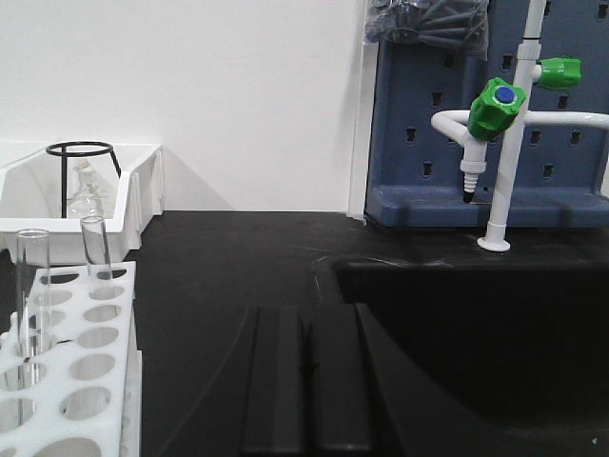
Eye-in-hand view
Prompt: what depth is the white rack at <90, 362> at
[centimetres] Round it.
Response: 26 cm

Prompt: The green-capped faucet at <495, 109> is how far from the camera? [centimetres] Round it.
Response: 42 cm

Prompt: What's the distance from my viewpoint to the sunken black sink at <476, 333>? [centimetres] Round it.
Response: 64 cm

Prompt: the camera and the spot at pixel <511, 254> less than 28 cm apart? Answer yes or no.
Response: no

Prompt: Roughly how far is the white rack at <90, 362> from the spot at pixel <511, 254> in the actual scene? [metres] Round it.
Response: 0.57 m

